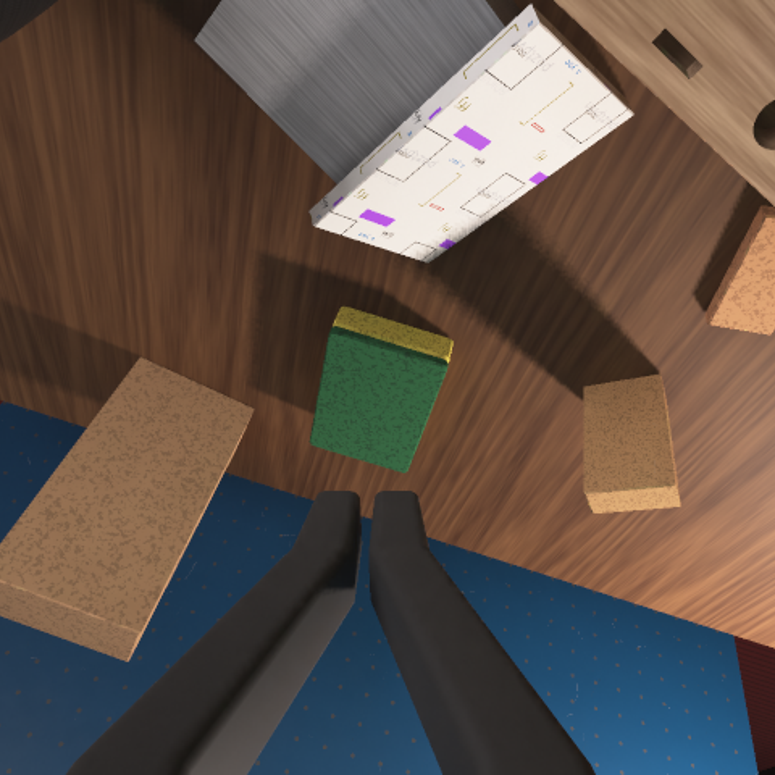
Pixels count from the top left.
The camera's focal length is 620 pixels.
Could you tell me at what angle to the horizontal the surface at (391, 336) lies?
approximately 89 deg

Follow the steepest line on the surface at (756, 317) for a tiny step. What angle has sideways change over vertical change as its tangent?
approximately 90 deg

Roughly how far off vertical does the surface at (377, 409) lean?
approximately 90 deg

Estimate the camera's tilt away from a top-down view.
approximately 46 deg

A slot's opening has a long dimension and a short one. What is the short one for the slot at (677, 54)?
approximately 0.2 inches

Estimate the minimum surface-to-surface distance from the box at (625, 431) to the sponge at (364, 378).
approximately 3.0 inches

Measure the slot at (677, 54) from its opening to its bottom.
approximately 0.3 inches

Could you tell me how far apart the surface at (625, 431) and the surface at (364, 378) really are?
approximately 5.4 inches

